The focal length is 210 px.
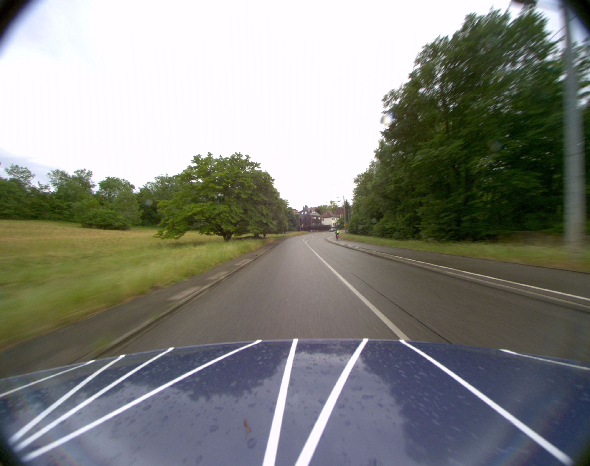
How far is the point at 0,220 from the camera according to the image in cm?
3910

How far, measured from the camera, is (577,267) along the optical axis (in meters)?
6.26

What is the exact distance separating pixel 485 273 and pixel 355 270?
14.1ft

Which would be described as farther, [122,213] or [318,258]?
[122,213]

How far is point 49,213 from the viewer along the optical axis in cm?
5291

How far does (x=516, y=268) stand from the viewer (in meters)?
7.29

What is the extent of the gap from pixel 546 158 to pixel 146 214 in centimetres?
9294

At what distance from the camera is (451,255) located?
1103 centimetres

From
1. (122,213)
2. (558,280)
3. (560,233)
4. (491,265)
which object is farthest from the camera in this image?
(122,213)

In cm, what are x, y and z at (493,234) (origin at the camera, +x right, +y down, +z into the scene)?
(1199, -5, 1261)

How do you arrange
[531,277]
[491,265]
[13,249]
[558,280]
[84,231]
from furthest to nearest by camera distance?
[84,231] → [13,249] → [491,265] → [531,277] → [558,280]

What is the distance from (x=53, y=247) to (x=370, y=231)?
43.0 m

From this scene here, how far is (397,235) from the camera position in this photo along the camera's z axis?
25.7 meters

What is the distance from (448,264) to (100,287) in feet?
38.6

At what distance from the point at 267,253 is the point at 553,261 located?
49.0ft

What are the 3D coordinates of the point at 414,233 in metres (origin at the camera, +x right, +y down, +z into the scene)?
(13.32, -0.17, 23.31)

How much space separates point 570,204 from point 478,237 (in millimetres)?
9404

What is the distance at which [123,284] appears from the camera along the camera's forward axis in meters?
5.58

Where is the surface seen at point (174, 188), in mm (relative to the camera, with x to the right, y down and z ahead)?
(-43307, -16621, 73691)

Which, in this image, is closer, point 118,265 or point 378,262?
point 118,265

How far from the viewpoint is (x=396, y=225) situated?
23.5 metres

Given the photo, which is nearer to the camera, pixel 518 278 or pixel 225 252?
pixel 518 278

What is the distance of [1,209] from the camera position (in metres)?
45.5
